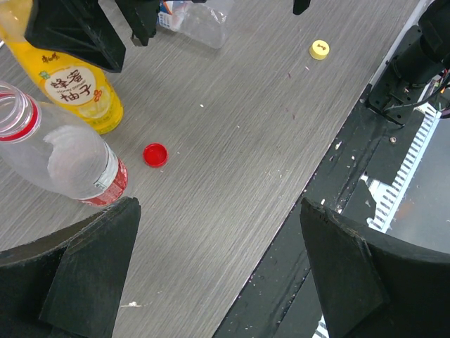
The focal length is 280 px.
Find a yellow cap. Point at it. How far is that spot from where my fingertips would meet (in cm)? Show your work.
Where the fingertips would meet: pixel (219, 204), depth: about 14.9 cm
Yellow cap: pixel (320, 48), depth: about 44.6 cm
Forward = object depth - fingertip depth = 44.6 - 14.9 = 29.7 cm
Right of the fingertips: about 15.7 cm
Down from the fingertips: about -21.7 cm
Distance = sqrt(forward^2 + right^2 + down^2) = sqrt(29.7^2 + 15.7^2 + (-21.7)^2) = 40.0 cm
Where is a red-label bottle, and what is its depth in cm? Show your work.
Location: (67, 158)
Edge pixels: (39, 187), (72, 113)
Size in the image = sqrt((72 - 39)^2 + (187 - 113)^2) = 81 px
Real size: about 5.9 cm
Depth = focal length * real size / size in the image = 280 * 5.9 / 81 = 20.4 cm
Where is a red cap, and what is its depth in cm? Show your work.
Location: (155, 155)
Edge pixels: (143, 155), (167, 155)
Size in the image = 167 - 143 = 24 px
Real size: about 3.2 cm
Depth = focal length * real size / size in the image = 280 * 3.2 / 24 = 37.3 cm
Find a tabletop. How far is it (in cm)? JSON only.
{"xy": [239, 120], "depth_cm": 40.5}
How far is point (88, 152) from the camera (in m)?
0.210
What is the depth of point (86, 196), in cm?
24.9
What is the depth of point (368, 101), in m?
0.434
